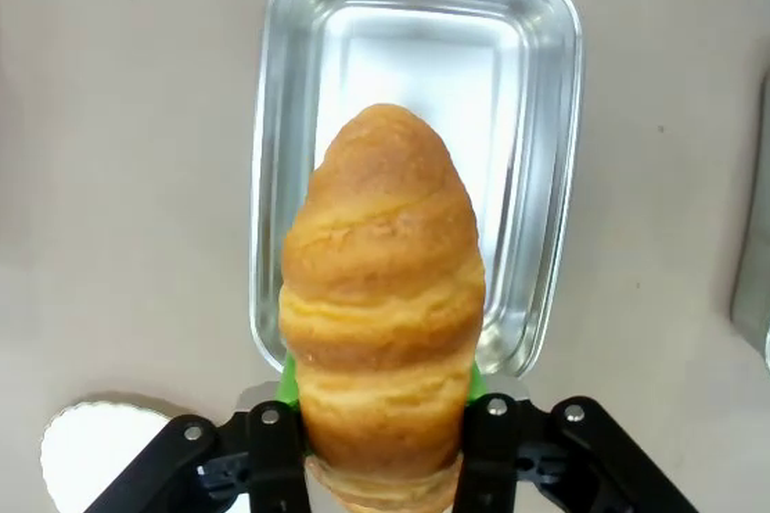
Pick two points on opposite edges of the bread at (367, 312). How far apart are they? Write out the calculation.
Real size ≈ 4.5 cm
Opposite edges: (279, 306), (482, 320)
Size in the image = sqrt((482 - 279)^2 + (320 - 306)^2) = 203 px
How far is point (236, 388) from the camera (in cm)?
28.6
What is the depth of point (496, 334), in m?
0.233
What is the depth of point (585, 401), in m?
0.099
